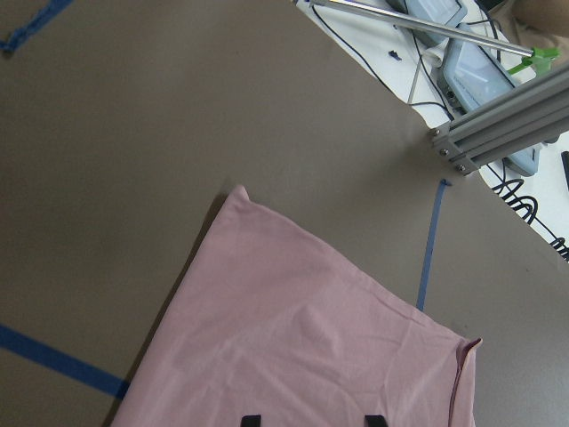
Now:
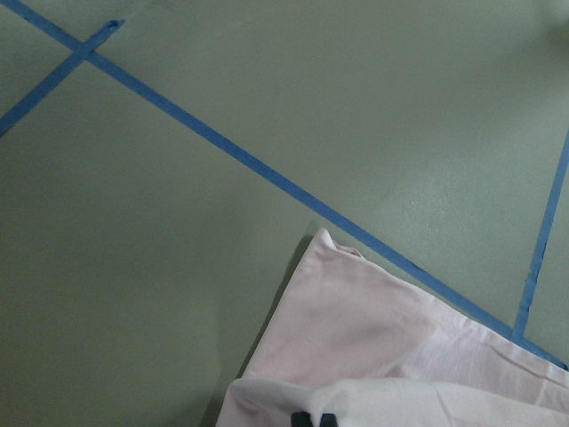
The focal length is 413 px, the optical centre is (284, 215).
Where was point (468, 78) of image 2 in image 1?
[339, 210]
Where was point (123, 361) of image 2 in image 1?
out of view
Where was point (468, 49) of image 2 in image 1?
[339, 176]
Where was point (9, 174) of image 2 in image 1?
out of view
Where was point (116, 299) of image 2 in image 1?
out of view
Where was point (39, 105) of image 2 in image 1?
out of view
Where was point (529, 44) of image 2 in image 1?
[390, 166]
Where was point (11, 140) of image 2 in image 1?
out of view
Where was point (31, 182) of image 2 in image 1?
out of view
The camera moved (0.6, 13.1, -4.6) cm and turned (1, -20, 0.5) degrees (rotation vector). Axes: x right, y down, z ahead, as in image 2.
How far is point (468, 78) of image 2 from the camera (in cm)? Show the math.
Match in image 1: (339, 210)
Lens distortion: small
Corrected for the turn = (339, 210) rotated by (-1, 20, -0.5) degrees = (500, 216)
Disparity in y = 216 - 78 = 138 px
Pixels from centre = 216 - 215 = 1 px
Depth = (focal length * move down - pixels from centre * move ahead) / disparity = (413 * 13.1 - 1 * (-4.6)) / 138 = (5410.3 - (-4.6)) / 138 = 5414.9 / 138 = 39.2 cm
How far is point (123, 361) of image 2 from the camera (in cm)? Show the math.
Match in image 1: out of view, so can't triangulate
Depth: about 24.2 cm
